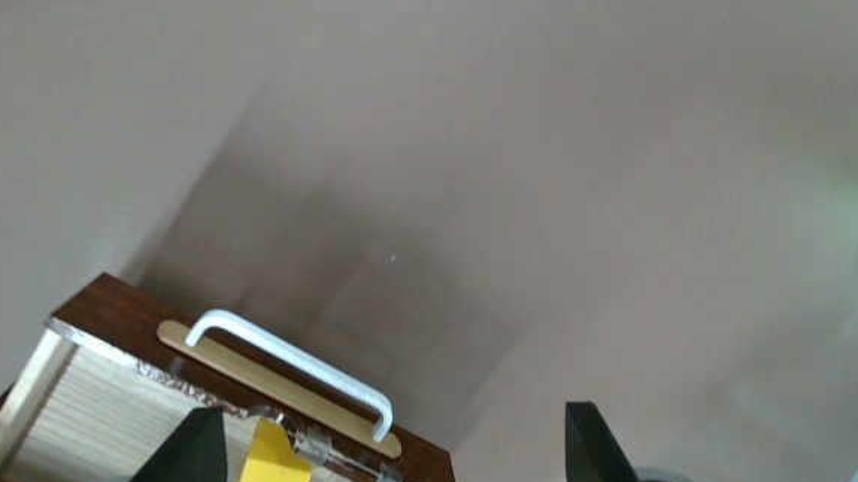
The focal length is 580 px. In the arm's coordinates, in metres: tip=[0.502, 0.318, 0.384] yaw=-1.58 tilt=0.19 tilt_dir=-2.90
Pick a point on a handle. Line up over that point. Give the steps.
Handle: pixel (227, 321)
Spot straight below the gripper: (399, 148)
Error right in the picture ≈ -0.123 m
Error up in the picture ≈ -0.091 m
Picture right, in the arm's axes = (cos(yaw), sin(yaw)) = (cos(-1.58), sin(-1.58)) = (-0.009, -1.000)
Picture up, in the arm's axes = (-sin(yaw), cos(yaw)) = (1.000, -0.009)
Move = error right × picture right + error up × picture up = -0.123 × (-0.009, -1.000) + (-0.091) × (1.000, -0.009) = (-0.090, 0.124) m
Target = tip + move = (0.502, 0.318) + (-0.090, 0.124) = (0.412, 0.442) m
Length of the move = √((-0.090)² + 0.124²) = 0.153 m
Lined up to begin with (within 0.02 m)? 0.153 ≥ 0.02, so no
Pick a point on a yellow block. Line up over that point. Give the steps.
Yellow block: pixel (276, 475)
Spot straight below the gripper: (399, 148)
Error right in the picture ≈ -0.095 m
Error up in the picture ≈ -0.208 m
Picture right, in the arm's axes = (cos(yaw), sin(yaw)) = (cos(-1.58), sin(-1.58)) = (-0.009, -1.000)
Picture up, in the arm's axes = (-sin(yaw), cos(yaw)) = (1.000, -0.009)
Move = error right × picture right + error up × picture up = -0.095 × (-0.009, -1.000) + (-0.208) × (1.000, -0.009) = (-0.207, 0.097) m
Target = tip + move = (0.502, 0.318) + (-0.207, 0.097) = (0.295, 0.415) m
Length of the move = √((-0.207)² + 0.097²) = 0.229 m
Lined up to begin with (within 0.02 m)? 0.229 ≥ 0.02, so no
